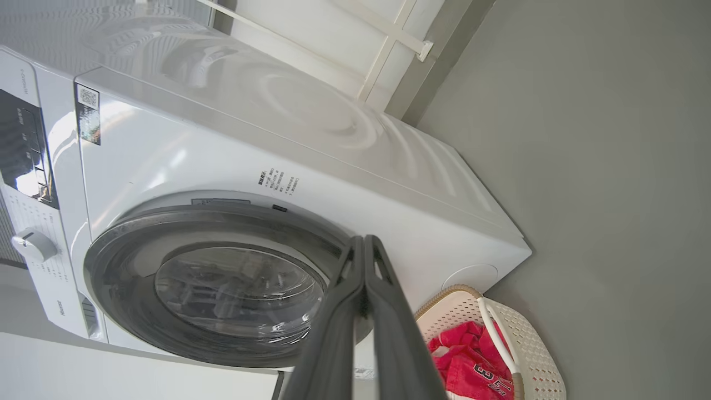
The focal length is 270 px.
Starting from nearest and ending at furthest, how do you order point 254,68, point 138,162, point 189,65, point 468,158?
point 138,162, point 189,65, point 254,68, point 468,158

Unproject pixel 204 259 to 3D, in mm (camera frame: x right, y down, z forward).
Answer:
(-260, 59, 465)

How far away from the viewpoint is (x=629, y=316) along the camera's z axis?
0.374 m

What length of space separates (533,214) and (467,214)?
0.571ft

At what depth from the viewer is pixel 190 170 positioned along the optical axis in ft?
1.147

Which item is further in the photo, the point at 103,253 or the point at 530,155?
the point at 530,155

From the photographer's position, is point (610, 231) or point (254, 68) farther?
point (254, 68)

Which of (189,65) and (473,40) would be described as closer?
(189,65)

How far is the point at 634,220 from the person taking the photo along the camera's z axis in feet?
1.311

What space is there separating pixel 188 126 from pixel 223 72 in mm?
209

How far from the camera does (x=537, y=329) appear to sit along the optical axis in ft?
1.613

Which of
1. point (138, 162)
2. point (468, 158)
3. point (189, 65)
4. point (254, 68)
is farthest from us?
point (468, 158)

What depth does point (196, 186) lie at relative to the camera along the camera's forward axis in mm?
363

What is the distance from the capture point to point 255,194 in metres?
0.377

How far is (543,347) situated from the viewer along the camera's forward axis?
42.6cm

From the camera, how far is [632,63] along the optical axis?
450 mm

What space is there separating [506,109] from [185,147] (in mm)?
764

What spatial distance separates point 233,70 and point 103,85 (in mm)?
244

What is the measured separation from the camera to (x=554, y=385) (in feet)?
1.235

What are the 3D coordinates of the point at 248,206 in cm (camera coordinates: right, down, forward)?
(-14.6, -2.5, 36.9)

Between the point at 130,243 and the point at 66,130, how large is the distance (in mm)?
154

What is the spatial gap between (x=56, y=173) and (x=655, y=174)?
2.758ft

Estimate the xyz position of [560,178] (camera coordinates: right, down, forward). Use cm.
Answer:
(41.0, -9.4, 53.3)
